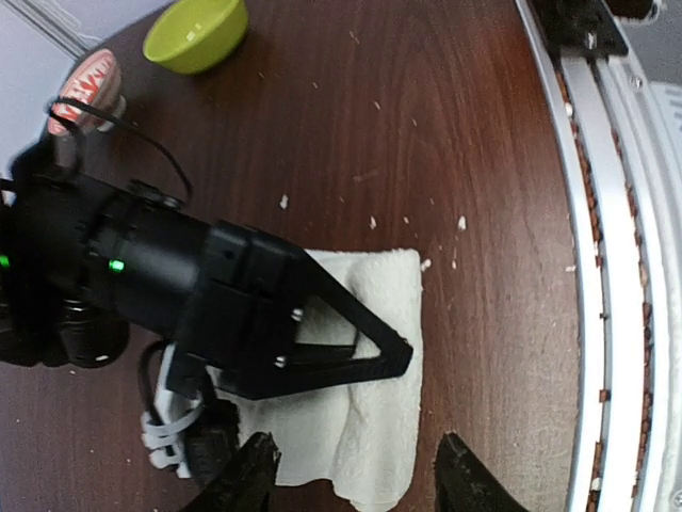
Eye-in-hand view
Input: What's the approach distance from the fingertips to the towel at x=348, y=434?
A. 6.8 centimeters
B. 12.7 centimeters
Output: A.
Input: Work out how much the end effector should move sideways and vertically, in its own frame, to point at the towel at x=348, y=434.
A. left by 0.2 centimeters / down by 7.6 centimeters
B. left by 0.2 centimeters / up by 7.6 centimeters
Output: A.
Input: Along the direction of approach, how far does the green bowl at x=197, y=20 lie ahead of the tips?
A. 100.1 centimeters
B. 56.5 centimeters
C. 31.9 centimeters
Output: C.
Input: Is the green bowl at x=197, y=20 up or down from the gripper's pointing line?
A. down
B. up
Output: B.
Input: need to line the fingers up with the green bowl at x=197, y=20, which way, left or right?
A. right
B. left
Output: B.
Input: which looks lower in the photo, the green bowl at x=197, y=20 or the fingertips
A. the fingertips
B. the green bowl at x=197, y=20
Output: A.
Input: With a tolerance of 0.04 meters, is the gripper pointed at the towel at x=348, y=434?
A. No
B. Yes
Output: A.
